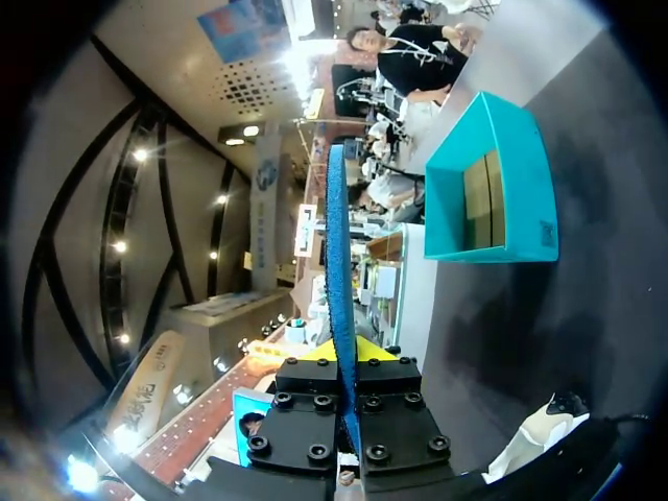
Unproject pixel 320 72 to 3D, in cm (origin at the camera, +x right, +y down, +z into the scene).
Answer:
(-71.8, -467.3, 409.3)

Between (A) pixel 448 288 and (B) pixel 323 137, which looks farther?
(B) pixel 323 137

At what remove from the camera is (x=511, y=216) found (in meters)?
0.244

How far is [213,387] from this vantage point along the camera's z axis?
2971 mm

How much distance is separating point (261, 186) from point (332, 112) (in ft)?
9.942

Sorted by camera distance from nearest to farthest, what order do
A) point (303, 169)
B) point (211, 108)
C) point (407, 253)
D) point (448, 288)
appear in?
point (448, 288) → point (407, 253) → point (211, 108) → point (303, 169)

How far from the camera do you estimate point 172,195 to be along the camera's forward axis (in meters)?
4.091

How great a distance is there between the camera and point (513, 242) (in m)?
0.243

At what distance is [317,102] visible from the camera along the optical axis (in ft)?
15.621

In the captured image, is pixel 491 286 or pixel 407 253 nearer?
pixel 491 286

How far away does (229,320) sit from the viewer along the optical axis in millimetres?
4782

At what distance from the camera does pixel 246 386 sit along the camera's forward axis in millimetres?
3434

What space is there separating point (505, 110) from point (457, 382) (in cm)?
69.7

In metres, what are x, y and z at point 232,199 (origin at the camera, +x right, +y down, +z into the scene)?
(-3.847, -1.868, 6.336)

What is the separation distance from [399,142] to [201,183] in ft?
17.640

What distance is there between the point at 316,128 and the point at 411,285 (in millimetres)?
5782

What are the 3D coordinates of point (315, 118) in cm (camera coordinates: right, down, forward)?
(-89.6, -369.7, 500.2)

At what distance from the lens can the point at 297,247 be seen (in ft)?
22.639

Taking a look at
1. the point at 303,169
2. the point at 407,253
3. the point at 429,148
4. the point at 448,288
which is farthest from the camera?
the point at 303,169

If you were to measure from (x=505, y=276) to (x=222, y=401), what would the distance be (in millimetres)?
4239

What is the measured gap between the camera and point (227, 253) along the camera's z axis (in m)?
6.365

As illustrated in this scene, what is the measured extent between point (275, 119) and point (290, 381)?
263.35 inches

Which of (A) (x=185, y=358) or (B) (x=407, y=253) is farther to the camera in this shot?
(A) (x=185, y=358)
